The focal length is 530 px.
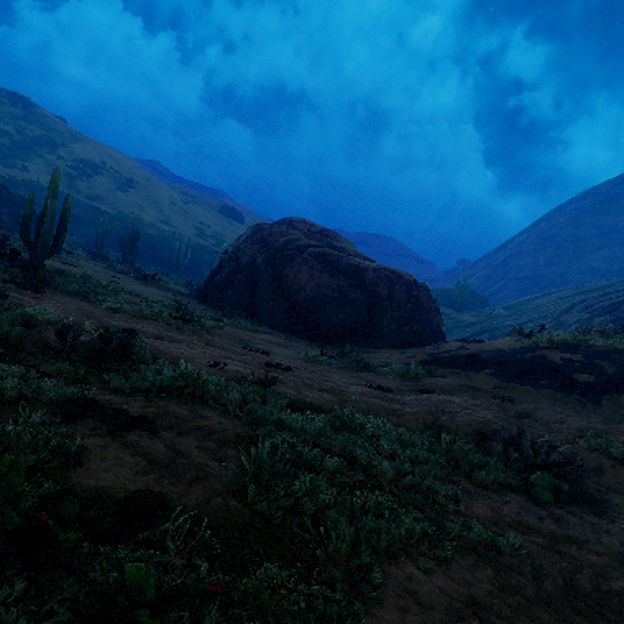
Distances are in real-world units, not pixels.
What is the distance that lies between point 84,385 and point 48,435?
2.06 metres

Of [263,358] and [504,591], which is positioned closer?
[504,591]

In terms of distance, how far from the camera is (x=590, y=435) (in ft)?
33.1

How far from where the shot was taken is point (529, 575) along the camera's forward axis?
4205 millimetres

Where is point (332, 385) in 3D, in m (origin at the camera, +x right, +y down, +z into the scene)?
(0.35, 1.52, 10.54)

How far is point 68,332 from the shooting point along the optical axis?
6357mm

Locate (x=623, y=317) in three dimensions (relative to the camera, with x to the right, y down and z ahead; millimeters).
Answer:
(18287, 714, 34587)

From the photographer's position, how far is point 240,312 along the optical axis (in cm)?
2004

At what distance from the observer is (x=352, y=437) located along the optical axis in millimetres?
6544

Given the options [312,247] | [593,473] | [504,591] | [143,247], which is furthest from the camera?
[143,247]

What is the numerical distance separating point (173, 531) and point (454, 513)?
3.18 metres

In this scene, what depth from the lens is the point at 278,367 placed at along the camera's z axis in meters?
10.6

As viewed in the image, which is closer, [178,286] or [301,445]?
[301,445]

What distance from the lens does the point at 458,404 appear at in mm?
10590

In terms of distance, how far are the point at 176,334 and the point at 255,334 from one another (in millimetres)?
5071

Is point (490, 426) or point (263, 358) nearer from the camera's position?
point (490, 426)

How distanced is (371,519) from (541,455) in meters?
4.43

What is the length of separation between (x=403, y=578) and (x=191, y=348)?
704 cm

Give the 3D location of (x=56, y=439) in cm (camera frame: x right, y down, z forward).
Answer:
(-188, 94, 355)

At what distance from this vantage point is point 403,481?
5.41 meters

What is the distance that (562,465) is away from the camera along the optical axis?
297 inches

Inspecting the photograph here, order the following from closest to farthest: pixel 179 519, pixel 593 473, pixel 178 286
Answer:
pixel 179 519 → pixel 593 473 → pixel 178 286

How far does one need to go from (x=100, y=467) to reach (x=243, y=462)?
3.97 ft
